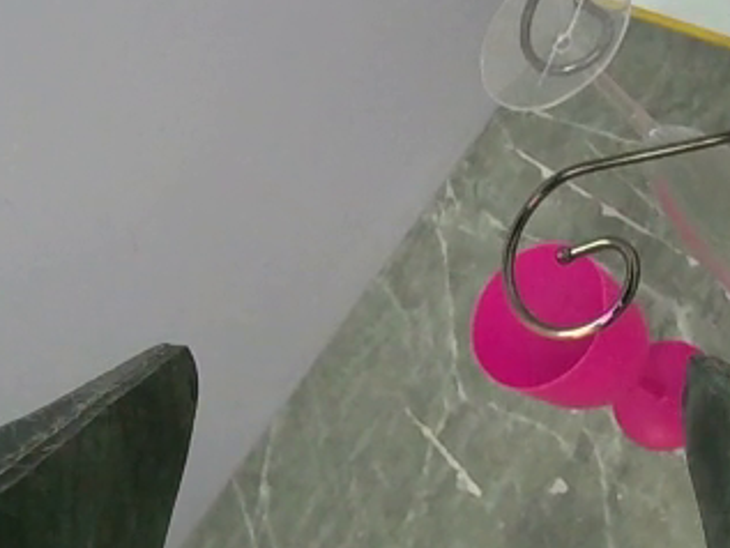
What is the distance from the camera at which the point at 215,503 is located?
0.838m

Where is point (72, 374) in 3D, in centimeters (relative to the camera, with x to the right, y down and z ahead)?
(-22.3, 7.7, 71.4)

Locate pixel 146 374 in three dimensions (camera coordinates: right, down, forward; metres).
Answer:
(-0.031, 0.014, 0.134)

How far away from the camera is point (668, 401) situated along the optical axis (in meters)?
0.574

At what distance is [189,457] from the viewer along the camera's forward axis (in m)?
0.803

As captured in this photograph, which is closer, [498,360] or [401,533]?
[498,360]

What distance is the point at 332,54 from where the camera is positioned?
679mm

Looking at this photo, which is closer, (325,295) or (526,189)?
(526,189)

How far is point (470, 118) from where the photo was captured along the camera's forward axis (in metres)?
0.775

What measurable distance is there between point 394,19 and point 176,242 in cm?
23.7

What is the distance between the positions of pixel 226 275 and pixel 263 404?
147mm

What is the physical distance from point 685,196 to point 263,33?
312 millimetres

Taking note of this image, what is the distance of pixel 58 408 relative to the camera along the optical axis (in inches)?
4.65

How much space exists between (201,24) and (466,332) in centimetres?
30.4

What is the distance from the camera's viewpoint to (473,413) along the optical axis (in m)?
0.685

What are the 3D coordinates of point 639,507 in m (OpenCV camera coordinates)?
(0.177, 0.151, 0.571)

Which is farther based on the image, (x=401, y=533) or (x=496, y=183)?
(x=496, y=183)

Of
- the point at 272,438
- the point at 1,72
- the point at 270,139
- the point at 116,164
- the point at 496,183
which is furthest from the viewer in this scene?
the point at 272,438

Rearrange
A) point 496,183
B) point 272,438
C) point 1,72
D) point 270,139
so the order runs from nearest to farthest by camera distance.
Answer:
1. point 1,72
2. point 270,139
3. point 496,183
4. point 272,438

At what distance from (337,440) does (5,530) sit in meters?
0.685

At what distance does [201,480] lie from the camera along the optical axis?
82.2 centimetres

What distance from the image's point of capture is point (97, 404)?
11.9 cm

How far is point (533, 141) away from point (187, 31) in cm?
29.3
